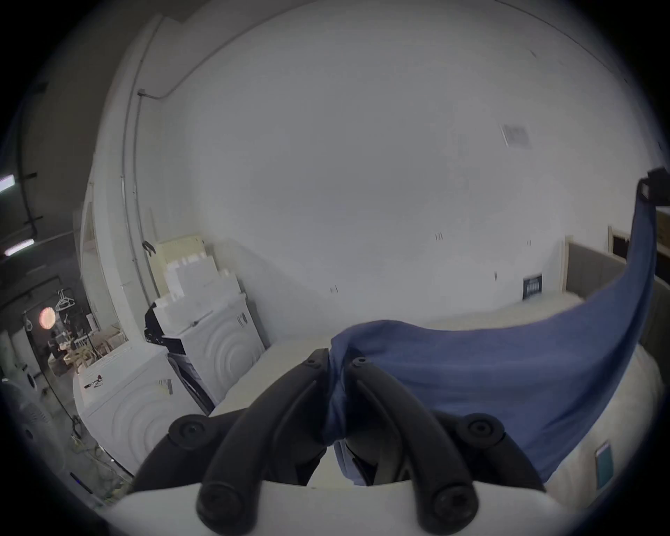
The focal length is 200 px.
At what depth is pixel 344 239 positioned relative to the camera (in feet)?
3.59

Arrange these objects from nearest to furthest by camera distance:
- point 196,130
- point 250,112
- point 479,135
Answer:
point 479,135, point 250,112, point 196,130

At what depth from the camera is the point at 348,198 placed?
40.56 inches

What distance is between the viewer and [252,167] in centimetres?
110.8

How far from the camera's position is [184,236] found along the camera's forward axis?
1.42 m

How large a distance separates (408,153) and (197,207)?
1.55 metres

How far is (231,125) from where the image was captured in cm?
105.2

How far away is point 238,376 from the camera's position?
0.99m

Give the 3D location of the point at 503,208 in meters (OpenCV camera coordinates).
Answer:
(0.927, -0.335, 0.806)

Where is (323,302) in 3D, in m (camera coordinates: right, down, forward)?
(-0.075, 0.210, 1.233)

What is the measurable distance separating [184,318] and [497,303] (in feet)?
5.77

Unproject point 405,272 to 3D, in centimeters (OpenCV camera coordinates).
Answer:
(38.8, 1.9, 105.4)

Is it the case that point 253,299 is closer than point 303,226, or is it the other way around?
point 303,226

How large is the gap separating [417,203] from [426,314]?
2.091 ft

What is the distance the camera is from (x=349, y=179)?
997mm

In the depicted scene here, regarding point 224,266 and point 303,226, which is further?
point 224,266

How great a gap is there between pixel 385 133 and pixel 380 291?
88.3 cm

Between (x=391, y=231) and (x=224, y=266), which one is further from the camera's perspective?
(x=224, y=266)

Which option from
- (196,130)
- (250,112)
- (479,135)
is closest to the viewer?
(479,135)

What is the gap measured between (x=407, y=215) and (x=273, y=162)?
854 millimetres

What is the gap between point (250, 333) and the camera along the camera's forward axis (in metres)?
1.21

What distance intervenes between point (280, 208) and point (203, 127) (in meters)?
1.05

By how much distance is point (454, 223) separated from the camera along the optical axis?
36.03 inches
